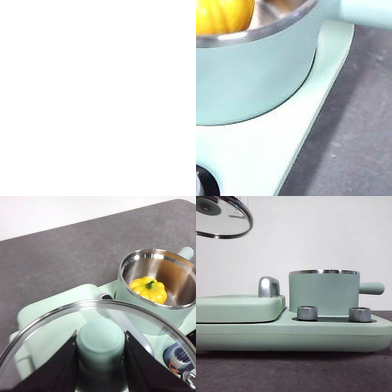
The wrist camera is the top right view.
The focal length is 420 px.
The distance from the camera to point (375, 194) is 12.8 inches.
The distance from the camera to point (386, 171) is 13.3 inches.
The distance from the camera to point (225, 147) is 10.9 inches.
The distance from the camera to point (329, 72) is 12.6 inches.
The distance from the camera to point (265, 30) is 8.8 inches.
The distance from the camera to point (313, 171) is 13.1 inches.
